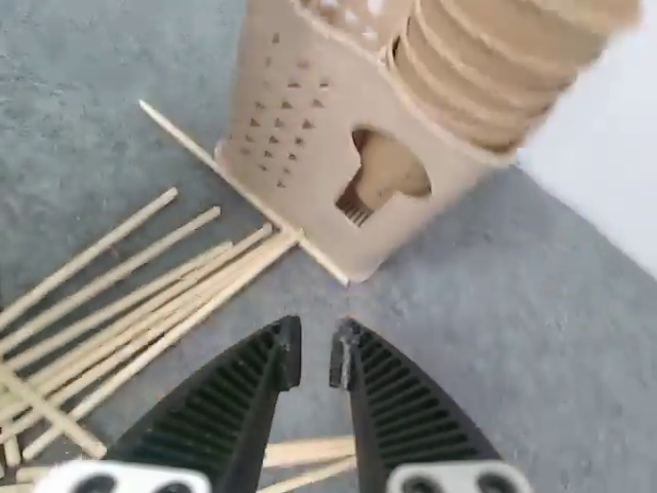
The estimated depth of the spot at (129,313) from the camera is 26.3 centimetres.
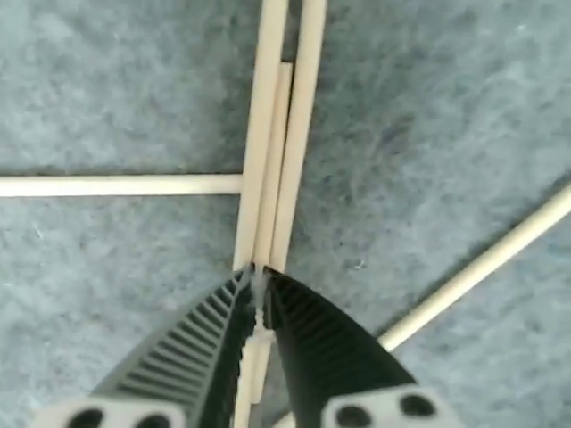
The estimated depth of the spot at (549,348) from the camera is 14.9 centimetres.
